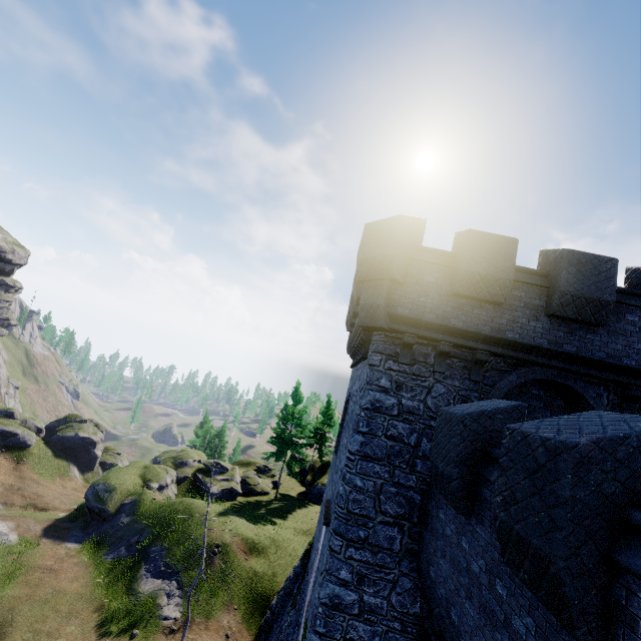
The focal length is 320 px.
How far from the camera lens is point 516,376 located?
8.84 m

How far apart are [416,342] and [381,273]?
220 cm

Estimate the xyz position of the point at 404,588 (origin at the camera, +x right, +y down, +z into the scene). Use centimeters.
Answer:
(211, 676, 809)

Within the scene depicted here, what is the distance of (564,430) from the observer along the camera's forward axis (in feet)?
12.6

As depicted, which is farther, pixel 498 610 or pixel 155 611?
pixel 155 611

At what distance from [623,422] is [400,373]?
548 centimetres

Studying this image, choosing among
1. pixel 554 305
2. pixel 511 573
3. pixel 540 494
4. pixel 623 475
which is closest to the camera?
pixel 623 475

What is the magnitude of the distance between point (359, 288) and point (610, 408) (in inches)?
309

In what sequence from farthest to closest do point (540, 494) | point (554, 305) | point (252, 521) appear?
1. point (252, 521)
2. point (554, 305)
3. point (540, 494)

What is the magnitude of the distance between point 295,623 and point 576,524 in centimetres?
1426

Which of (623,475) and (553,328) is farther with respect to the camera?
(553,328)

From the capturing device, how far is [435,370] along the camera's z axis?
349 inches

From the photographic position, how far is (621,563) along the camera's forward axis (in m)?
2.96

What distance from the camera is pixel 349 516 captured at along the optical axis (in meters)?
8.46

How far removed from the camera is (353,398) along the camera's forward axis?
1220 cm

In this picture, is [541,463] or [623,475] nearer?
[623,475]

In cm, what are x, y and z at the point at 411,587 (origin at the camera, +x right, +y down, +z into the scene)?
(228, 673, 808)

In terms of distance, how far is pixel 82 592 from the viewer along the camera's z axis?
16.7m

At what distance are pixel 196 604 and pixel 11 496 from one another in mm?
22167

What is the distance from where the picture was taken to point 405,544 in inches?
325

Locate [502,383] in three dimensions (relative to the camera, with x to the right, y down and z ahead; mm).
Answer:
(5003, 1723, 8820)

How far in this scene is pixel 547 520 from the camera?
3395 millimetres

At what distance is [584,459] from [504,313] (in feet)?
20.2
